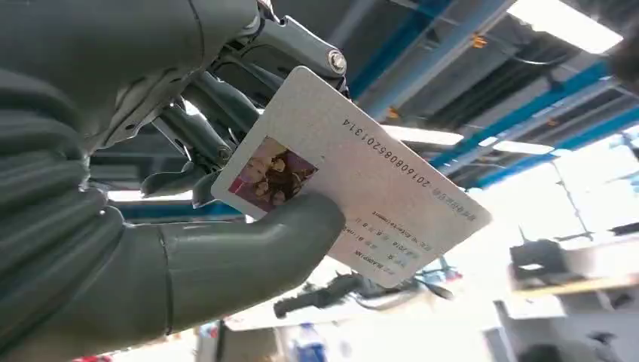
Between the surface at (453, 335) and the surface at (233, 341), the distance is 88.8 centimeters.
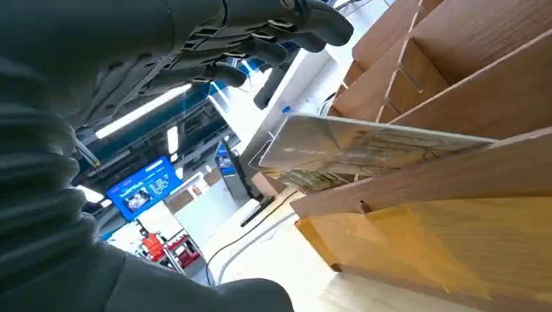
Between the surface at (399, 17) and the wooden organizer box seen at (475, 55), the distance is 8.5 centimeters.
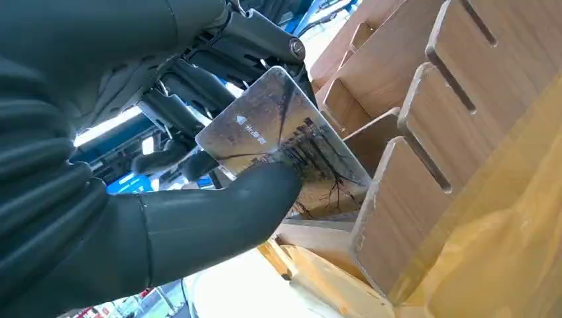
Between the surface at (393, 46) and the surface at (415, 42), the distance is 1.3 centimeters.
